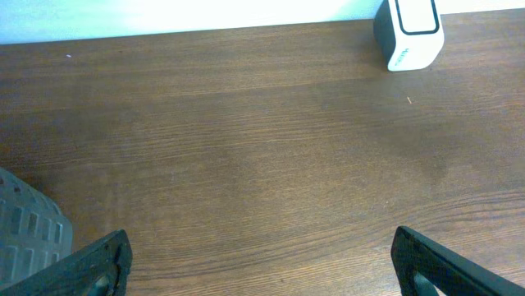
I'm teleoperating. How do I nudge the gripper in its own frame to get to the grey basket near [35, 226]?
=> left 22.3 centimeters / down 11.0 centimeters / forward 12.7 centimeters
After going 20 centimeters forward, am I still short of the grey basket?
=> no
